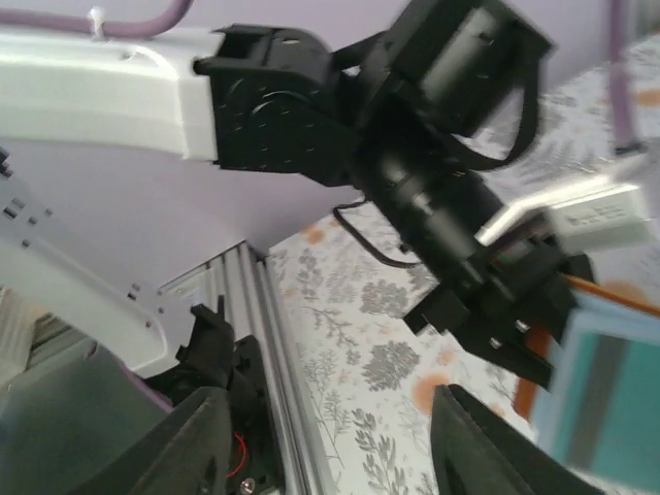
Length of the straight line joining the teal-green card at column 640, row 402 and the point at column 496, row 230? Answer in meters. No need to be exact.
approx 0.10 m

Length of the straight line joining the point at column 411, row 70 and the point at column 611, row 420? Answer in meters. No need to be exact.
approx 0.19 m

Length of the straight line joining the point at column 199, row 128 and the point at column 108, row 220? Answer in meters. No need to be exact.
approx 0.50 m

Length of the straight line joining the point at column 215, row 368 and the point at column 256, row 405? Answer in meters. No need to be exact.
approx 0.10 m

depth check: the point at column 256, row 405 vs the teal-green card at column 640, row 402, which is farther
The point at column 256, row 405 is more distant.

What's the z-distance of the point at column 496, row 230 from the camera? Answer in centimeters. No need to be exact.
Somewhere near 21 cm.

